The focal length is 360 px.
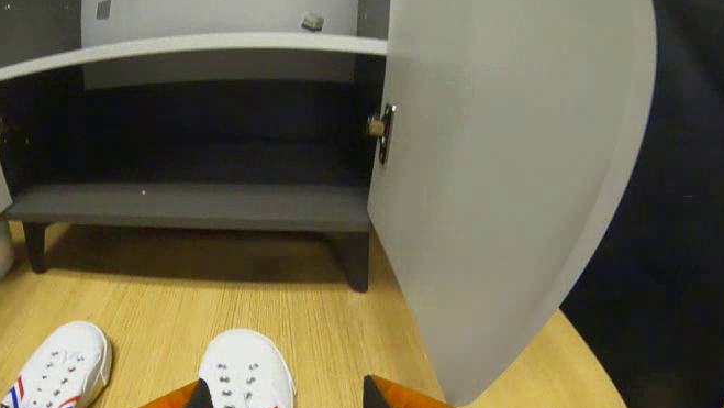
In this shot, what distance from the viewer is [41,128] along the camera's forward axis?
0.316m

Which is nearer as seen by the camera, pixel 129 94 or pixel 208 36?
pixel 208 36

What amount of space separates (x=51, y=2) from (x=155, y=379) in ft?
1.909

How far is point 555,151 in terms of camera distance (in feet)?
0.403

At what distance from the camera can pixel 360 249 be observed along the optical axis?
0.395 metres

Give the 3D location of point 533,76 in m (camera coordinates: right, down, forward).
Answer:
(0.076, -0.061, 0.129)

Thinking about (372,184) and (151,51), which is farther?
(372,184)

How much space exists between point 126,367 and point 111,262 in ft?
0.633

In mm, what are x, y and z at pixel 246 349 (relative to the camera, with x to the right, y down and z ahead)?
(-92, 140, 261)

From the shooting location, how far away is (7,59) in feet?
0.716

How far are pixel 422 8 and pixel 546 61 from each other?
13.2 centimetres

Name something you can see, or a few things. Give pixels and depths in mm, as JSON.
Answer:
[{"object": "wooden floor", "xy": [191, 289], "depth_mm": 359}, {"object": "shoe cabinet", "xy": [191, 200], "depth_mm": 336}]

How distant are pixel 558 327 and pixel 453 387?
0.978 feet

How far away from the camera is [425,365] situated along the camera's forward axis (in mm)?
319

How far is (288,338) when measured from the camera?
1.068 feet

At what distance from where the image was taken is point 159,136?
0.514 meters

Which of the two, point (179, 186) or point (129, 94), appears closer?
point (179, 186)

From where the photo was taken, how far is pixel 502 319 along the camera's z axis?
0.152m
